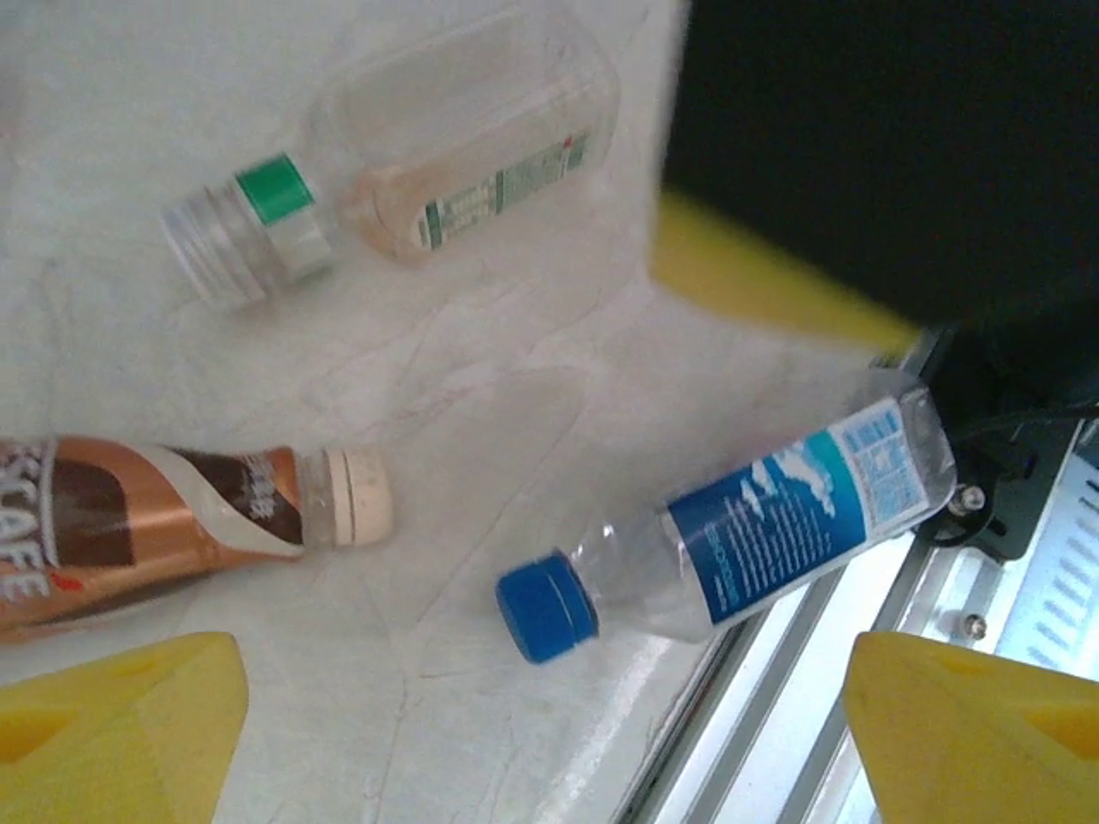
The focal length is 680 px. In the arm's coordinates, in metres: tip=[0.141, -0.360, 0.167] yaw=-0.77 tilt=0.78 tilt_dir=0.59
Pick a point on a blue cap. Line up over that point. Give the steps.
Blue cap: at (546, 610)
Where the gripper would land: (453, 644)
Gap right in the picture: about 0.024 m
Gap up in the picture: about 0.011 m
Picture right, in the arm's axes = (cos(yaw), sin(yaw)) = (cos(-0.77), sin(-0.77)) = (0.718, -0.696)
Picture up, in the arm's axes = (-sin(yaw), cos(yaw)) = (0.696, 0.718)
Move = gap right * picture right + gap up * picture up = 0.024 * (0.718, -0.696) + 0.011 * (0.696, 0.718) = (0.025, -0.009) m
Goal = tip + move = (0.141, -0.360) + (0.025, -0.009) = (0.166, -0.369) m
Length of the move = sqrt(0.025^2 + (-0.009)^2) = 0.027 m
Lined up before the move (within 0.02 m)? 0.027 >= 0.02, so no
